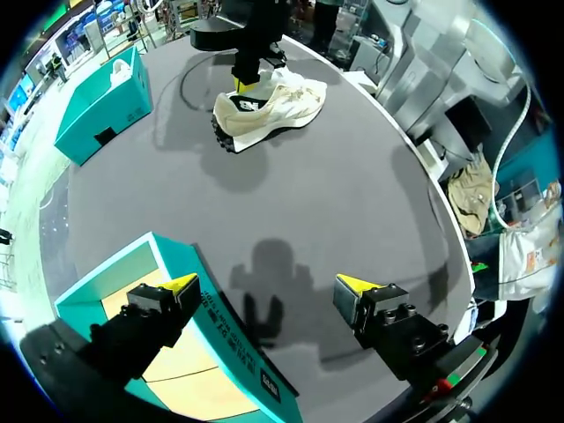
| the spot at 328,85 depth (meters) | 0.46 |
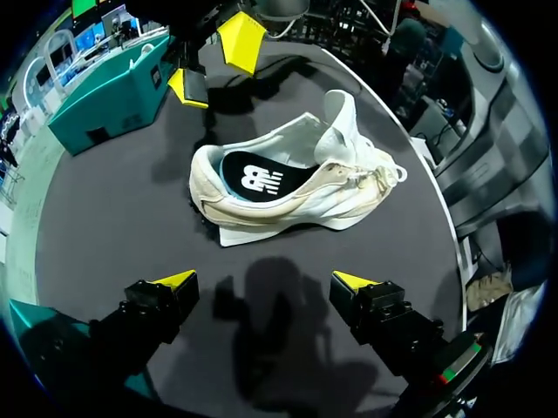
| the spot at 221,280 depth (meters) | 0.20 |
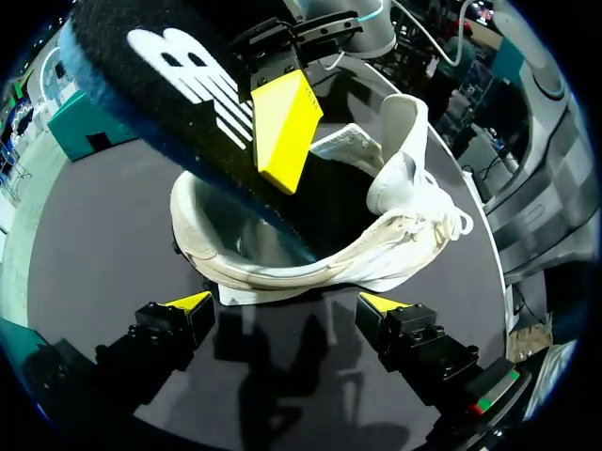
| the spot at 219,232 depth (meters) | 0.10 |
